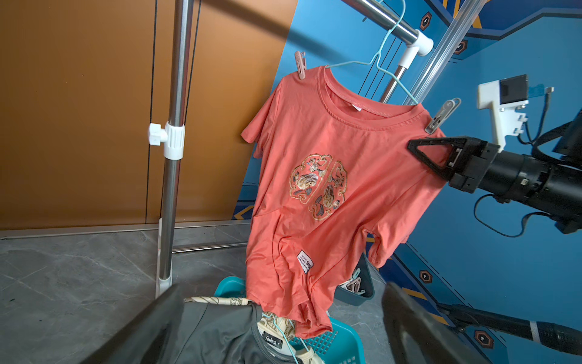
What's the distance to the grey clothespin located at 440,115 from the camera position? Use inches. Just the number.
13.1

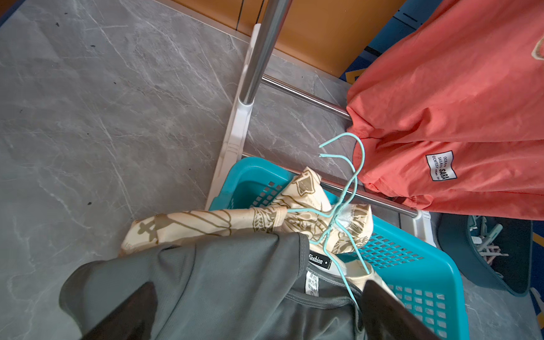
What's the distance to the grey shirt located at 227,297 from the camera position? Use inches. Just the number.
7.2

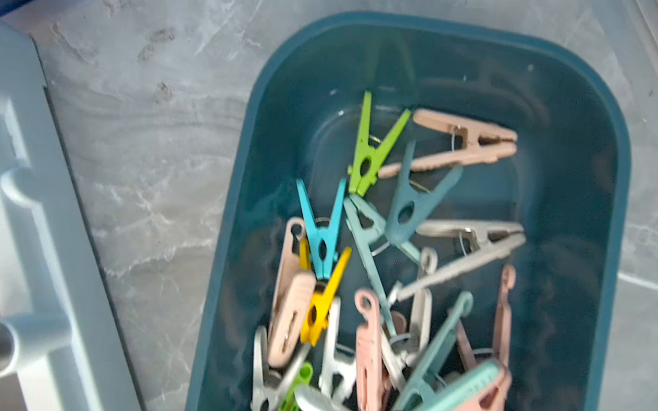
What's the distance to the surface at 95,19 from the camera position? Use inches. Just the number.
10.5

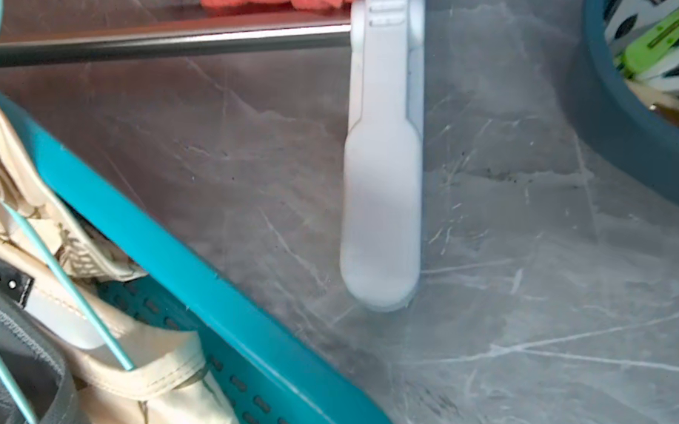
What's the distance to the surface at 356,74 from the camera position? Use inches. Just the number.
8.9

